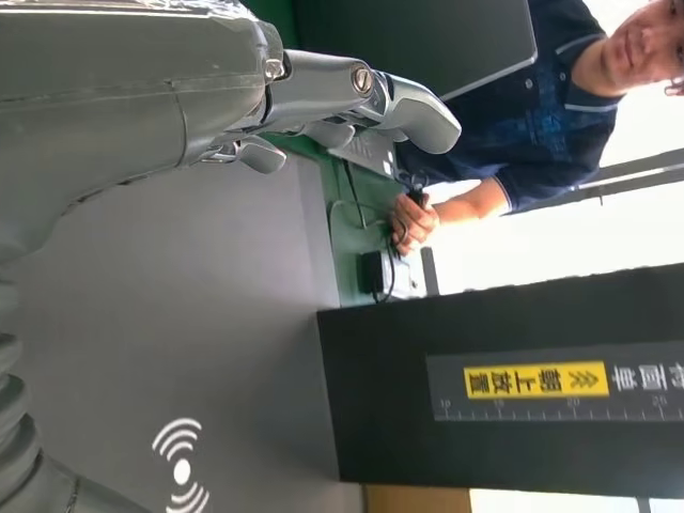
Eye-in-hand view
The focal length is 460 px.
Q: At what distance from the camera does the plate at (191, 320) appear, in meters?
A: approx. 0.276 meters
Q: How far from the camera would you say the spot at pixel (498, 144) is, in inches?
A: approx. 44.3 inches
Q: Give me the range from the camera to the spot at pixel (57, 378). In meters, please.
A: approx. 0.196 meters
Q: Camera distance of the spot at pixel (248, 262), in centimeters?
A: approx. 33.8 centimeters
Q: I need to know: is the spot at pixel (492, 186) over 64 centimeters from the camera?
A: yes
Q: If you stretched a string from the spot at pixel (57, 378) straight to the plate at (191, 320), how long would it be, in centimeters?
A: approx. 8.7 centimeters
